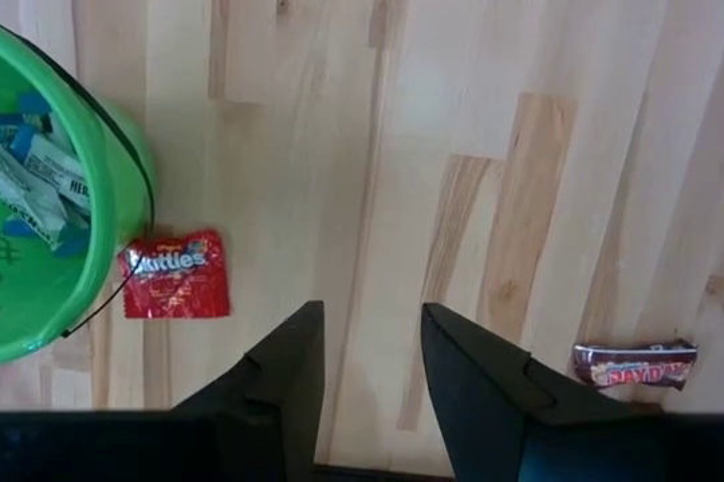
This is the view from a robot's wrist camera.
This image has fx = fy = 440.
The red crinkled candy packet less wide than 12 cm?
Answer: yep
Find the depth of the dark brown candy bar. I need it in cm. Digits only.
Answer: 33.3
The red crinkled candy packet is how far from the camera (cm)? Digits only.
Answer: 33.4
